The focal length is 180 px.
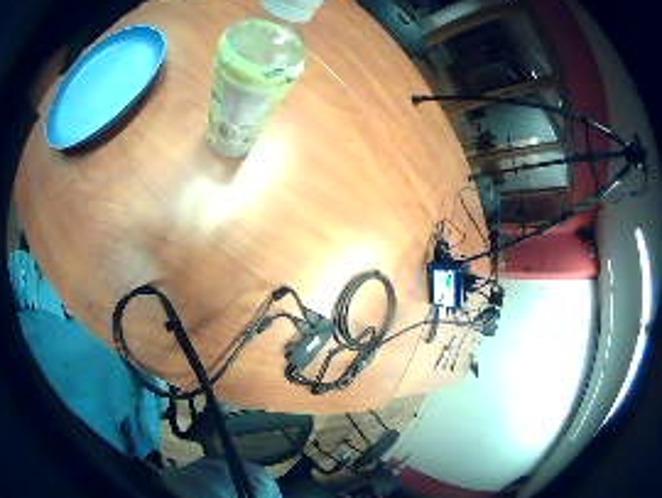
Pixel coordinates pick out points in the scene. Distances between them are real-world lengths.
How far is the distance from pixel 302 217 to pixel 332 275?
10.6cm

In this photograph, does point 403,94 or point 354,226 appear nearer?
point 354,226

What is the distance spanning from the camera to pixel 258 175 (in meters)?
0.231

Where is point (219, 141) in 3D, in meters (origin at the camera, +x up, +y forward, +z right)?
(0.112, 0.156, -0.120)

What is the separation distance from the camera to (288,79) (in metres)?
0.082

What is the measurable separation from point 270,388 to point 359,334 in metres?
0.187

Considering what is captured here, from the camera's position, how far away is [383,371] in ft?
1.285

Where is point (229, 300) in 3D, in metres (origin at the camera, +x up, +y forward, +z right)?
(-0.068, 0.215, -0.129)

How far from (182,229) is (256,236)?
0.309 feet

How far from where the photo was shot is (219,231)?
0.680 feet

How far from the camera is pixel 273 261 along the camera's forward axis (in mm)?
249

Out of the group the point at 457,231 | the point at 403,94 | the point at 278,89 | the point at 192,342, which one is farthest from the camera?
the point at 457,231

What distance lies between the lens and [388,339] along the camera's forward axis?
345mm

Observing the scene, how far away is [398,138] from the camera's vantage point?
15.80 inches

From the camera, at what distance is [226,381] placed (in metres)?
0.210

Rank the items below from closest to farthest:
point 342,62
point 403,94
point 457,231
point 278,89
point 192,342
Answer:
point 278,89 → point 192,342 → point 342,62 → point 403,94 → point 457,231

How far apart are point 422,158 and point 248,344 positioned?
599 mm

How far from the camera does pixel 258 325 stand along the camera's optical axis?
0.739ft

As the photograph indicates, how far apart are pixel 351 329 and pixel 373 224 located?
206 millimetres

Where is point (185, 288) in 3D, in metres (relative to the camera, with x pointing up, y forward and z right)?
(-0.051, 0.184, -0.174)

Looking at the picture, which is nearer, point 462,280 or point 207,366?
point 207,366

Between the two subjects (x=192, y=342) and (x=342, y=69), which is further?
(x=342, y=69)

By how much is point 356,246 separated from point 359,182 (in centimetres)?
12.1
